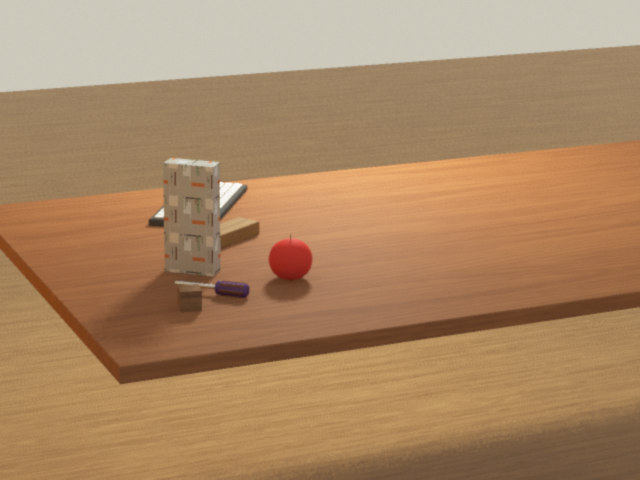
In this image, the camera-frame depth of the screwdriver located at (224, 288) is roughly 2.9 m.
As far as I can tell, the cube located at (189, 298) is 2.8 m from the camera.
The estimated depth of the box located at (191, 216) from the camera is 3.0 m.
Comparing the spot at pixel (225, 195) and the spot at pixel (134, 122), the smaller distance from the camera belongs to the spot at pixel (225, 195).
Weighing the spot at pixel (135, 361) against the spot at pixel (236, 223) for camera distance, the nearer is the spot at pixel (135, 361).
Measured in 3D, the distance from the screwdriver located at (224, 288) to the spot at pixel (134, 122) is 4.2 m.
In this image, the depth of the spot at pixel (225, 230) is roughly 3.2 m.
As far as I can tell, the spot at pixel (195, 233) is 3.0 m from the camera.
